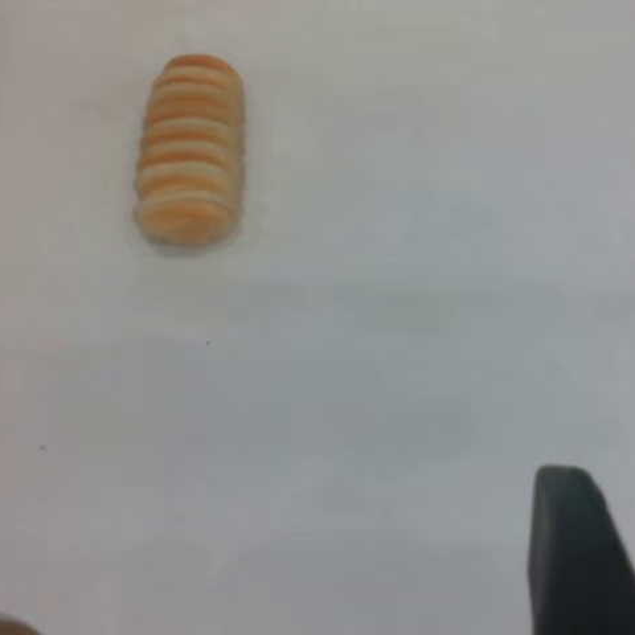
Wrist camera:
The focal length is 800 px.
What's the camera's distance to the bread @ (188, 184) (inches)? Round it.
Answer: 19 in
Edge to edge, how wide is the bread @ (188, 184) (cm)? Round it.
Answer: 6 cm
